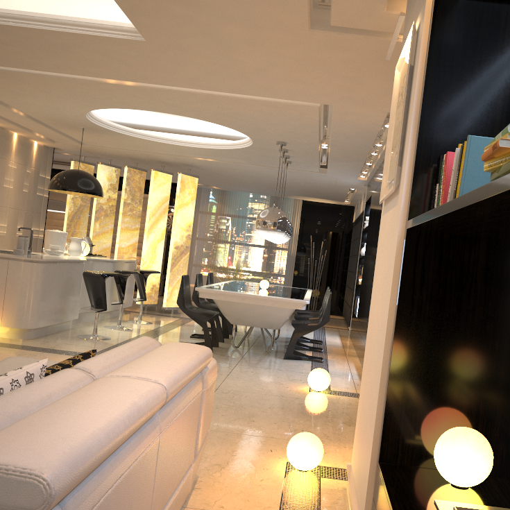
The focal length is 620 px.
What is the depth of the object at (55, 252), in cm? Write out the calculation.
Endpoints: (43, 251), (64, 253)
Physical size ≈ 27.1 cm
Size in pixels = √((64 - 43)² + (253 - 251)²) = 21 px
Depth = focal length × physical size / size in pixels = 620 × 27.1 / 21 = 800.1 cm
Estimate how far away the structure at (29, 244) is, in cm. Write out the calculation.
Endpoints: (18, 227), (30, 255)
Physical size ≈ 35.0 cm
Size in pixels = √((30 - 18)² + (255 - 227)²) = 30 px
Depth = focal length × physical size / size in pixels = 620 × 35.0 / 30 = 723.3 cm
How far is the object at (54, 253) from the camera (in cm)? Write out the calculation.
Endpoints: (42, 252), (64, 254)
Physical size ≈ 27.7 cm
Size in pixels = √((64 - 42)² + (254 - 252)²) = 22 px
Depth = focal length × physical size / size in pixels = 620 × 27.7 / 22 = 780.6 cm
